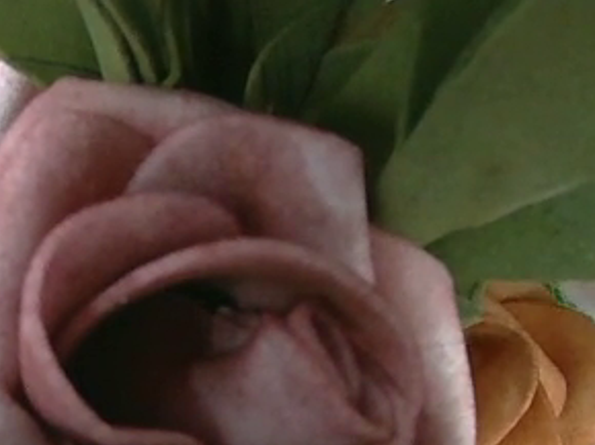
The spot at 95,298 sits 7.9 centimetres from the camera.
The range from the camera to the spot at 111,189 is 8.8 centimetres.
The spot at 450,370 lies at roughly 8.8 centimetres from the camera.
